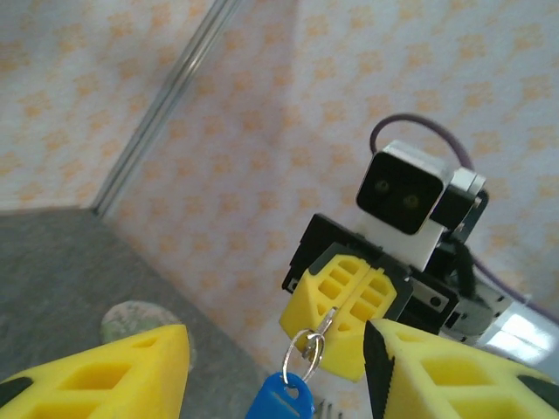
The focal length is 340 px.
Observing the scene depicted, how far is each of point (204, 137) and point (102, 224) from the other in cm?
32.1

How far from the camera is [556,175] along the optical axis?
64.7 cm

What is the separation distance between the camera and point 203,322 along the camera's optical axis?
74.9cm

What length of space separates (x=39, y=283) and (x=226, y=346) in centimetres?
37.2

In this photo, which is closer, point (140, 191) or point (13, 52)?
point (13, 52)

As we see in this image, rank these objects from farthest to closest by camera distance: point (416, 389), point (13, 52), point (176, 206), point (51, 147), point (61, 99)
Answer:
point (176, 206), point (51, 147), point (61, 99), point (13, 52), point (416, 389)

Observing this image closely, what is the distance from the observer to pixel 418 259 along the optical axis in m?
0.22

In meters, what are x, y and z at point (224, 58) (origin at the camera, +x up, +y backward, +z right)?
(0.351, -0.792, -0.117)

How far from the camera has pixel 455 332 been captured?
0.29 meters

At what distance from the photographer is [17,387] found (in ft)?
0.20

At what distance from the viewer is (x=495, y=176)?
0.68m

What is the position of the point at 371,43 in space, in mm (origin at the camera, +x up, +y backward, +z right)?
(350, -713, 201)

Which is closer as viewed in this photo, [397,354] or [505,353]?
[397,354]

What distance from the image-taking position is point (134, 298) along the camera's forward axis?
0.67 metres

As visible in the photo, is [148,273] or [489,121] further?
[148,273]

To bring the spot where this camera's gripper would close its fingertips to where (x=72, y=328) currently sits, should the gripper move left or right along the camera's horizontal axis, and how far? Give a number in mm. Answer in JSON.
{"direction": "left", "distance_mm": 316}

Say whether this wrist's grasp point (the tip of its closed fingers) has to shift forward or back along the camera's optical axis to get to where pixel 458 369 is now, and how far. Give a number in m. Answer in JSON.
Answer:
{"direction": "back", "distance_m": 0.023}

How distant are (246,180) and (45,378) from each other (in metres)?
0.75

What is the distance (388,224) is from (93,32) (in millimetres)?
604

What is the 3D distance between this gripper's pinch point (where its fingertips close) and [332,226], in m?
0.14

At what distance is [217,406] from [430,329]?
493mm

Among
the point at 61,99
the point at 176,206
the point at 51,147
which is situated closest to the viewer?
the point at 61,99

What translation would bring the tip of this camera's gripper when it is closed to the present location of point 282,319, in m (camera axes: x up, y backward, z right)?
(-0.022, -0.085, 0.003)

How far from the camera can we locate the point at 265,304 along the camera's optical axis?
2.673 feet

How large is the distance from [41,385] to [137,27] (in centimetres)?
72.0

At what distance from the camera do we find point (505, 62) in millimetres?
652

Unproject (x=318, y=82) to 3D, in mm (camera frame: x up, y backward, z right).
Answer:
(279, -747, 94)
